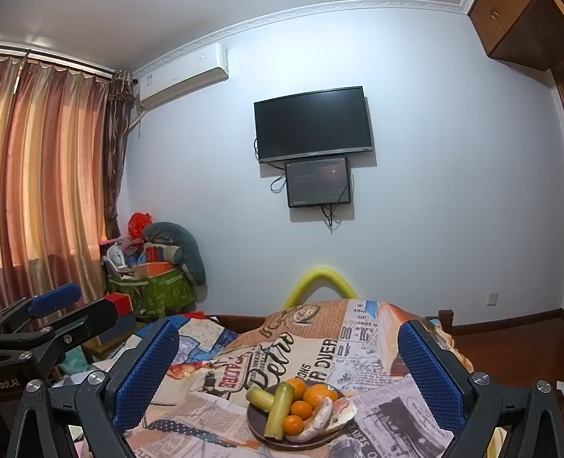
Q: In this image, which is closer: point (314,188) or the pinkish-white fruit at pixel (320,418)?
A: the pinkish-white fruit at pixel (320,418)
Q: Give me the range from the camera to the dark plate at pixel (252,427). I need it in feet.
A: approx. 1.2 feet
Q: From where the camera is, is point (117,327) the more distant one compared to point (170,150)?
A: nope
Q: Distance of point (310,80) from the lens (feet)?
A: approx. 5.3 feet
